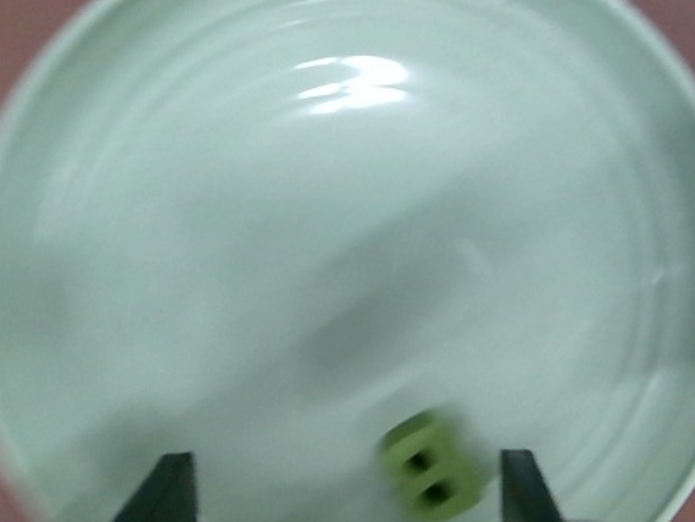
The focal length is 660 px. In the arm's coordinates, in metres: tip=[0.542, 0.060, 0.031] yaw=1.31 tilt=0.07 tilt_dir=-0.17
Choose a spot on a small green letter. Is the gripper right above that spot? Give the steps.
Small green letter: at (421, 465)
Going straight down, the gripper lands at: (351, 420)
Gap right in the picture ~ 0.020 m
Gap up in the picture ~ -0.012 m
Picture right, in the arm's axes = (cos(yaw), sin(yaw)) = (cos(1.31), sin(1.31)) = (0.258, 0.966)
Picture up, in the arm's axes = (-sin(yaw), cos(yaw)) = (-0.966, 0.258)
Move = gap right * picture right + gap up * picture up = 0.020 * (0.258, 0.966) + (-0.012) * (-0.966, 0.258) = (0.017, 0.016) m
New position = tip + move = (0.542, 0.060) + (0.017, 0.016) = (0.559, 0.076) m
Distance to move = sqrt(0.017**2 + 0.016**2) = 0.023 m
Lined up (within 0.02 m)? 0.023 >= 0.02, so no
